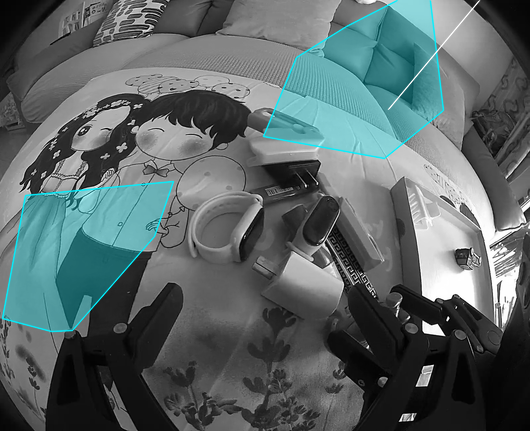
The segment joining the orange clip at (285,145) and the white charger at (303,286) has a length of 102 millimetres.
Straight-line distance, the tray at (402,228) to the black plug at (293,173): 145 millimetres.
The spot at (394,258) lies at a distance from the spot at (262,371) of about 174 millimetres.
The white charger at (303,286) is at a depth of 114 millimetres.
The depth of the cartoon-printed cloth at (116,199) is 146 millimetres.
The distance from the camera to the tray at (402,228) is 196 millimetres.
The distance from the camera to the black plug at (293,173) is 172 millimetres.
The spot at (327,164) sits 223 millimetres from the camera.
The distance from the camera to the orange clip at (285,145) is 145 millimetres.
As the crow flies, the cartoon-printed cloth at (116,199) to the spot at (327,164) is 225 millimetres.
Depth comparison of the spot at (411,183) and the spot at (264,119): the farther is the spot at (411,183).
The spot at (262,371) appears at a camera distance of 117 millimetres.
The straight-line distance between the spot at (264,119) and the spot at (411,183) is 204 millimetres.
